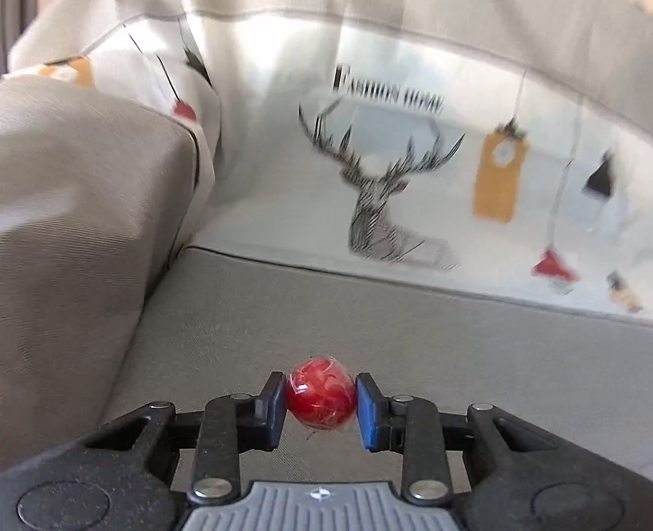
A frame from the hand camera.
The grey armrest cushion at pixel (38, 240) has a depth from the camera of one hundred twenty-eight millimetres.
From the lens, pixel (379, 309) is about three hundred twenty-five millimetres away.
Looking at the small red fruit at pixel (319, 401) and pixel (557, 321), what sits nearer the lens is the small red fruit at pixel (319, 401).
